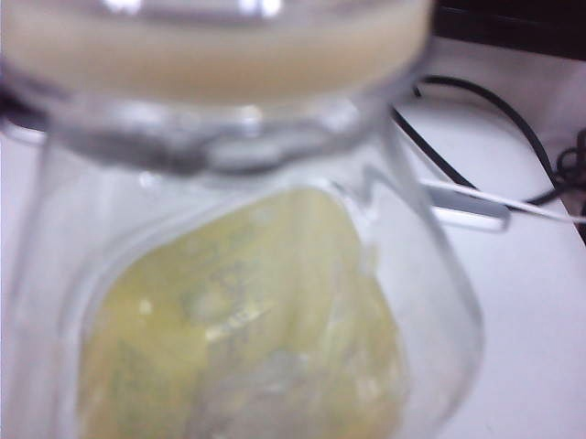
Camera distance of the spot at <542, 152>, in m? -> 0.304
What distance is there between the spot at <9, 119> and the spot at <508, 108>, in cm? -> 35.8
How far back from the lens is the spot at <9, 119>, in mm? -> 258
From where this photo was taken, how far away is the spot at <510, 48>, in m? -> 0.227
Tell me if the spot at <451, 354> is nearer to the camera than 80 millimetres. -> no
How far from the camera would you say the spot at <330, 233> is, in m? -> 0.203
